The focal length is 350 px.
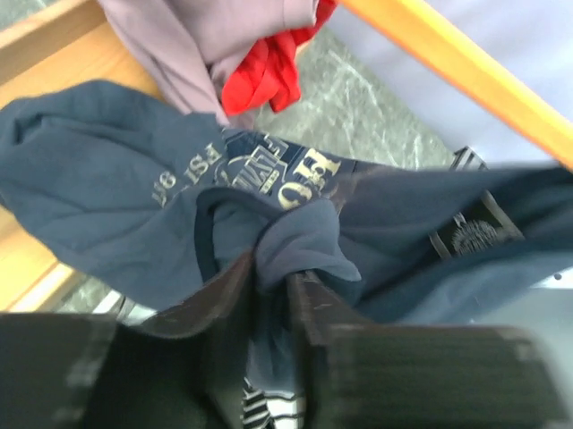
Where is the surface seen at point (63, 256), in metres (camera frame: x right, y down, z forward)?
(-0.215, 0.039, 0.336)

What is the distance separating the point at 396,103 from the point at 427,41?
59.2 centimetres

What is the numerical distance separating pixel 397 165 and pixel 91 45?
0.492m

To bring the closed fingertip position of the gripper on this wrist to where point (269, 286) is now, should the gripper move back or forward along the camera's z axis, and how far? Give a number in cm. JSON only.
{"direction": "back", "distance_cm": 2.6}

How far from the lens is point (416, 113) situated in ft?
2.174

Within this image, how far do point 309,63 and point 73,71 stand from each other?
0.355 metres

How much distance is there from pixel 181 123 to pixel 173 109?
3.0 cm

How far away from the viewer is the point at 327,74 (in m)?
0.604

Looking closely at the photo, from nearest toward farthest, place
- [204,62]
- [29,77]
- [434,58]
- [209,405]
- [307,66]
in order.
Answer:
[209,405] → [434,58] → [204,62] → [29,77] → [307,66]

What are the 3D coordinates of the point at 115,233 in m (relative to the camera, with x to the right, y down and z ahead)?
(-0.159, 0.016, 0.327)

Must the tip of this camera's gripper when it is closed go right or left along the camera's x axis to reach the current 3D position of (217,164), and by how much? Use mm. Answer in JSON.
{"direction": "left", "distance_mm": 61}

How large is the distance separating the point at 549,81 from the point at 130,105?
588mm

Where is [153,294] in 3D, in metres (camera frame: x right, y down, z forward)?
(-0.115, 0.068, 0.304)

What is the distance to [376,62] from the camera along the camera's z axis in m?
0.644

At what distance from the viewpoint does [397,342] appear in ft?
0.106

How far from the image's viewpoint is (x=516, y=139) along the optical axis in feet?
2.018

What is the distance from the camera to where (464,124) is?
0.650 m

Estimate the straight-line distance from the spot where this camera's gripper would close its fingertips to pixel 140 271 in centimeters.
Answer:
20.8

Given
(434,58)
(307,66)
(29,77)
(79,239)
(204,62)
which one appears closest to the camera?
(434,58)

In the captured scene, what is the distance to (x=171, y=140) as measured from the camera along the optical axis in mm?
356

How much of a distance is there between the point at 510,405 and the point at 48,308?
421 mm

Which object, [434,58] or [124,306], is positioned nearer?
[434,58]

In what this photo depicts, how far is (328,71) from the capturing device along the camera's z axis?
0.607 meters

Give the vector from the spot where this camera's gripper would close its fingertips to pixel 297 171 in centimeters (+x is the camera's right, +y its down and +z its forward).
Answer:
(1.8, -6.4, 20.6)

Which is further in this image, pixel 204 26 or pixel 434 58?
pixel 204 26

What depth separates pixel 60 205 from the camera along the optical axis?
13.54 inches

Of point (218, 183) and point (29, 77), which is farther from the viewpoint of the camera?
point (29, 77)
